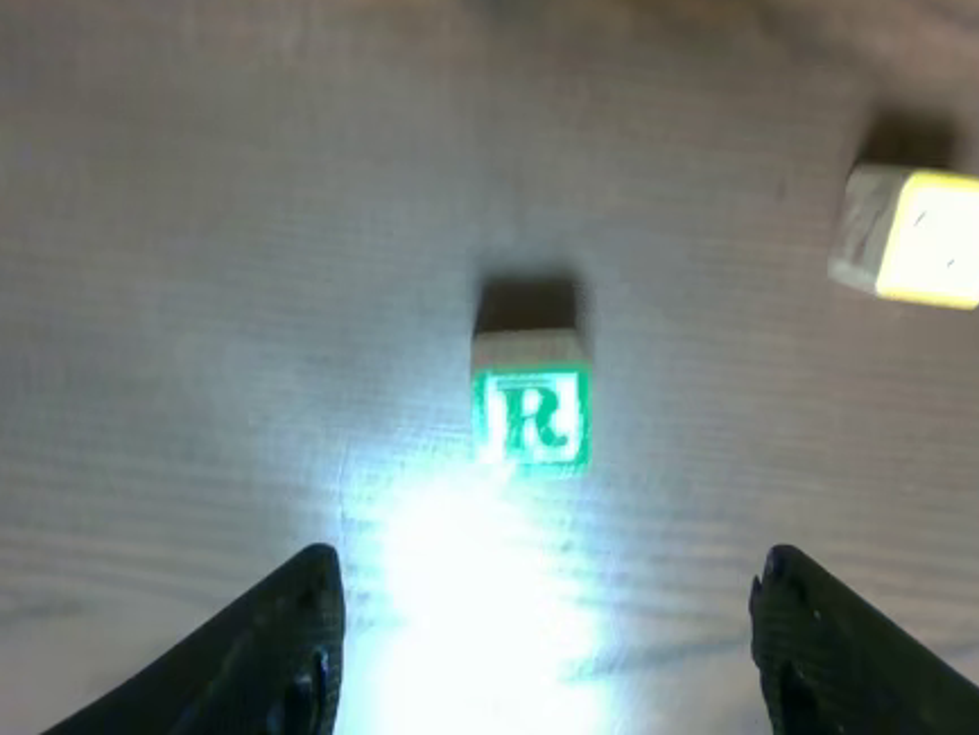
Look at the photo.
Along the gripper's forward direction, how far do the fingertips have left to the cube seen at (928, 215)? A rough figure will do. 10 cm along the approach axis.
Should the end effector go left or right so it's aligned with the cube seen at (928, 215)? For the cube seen at (928, 215), it's right.
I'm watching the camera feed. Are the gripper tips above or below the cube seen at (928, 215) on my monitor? In the camera image, the gripper tips are below the cube seen at (928, 215).
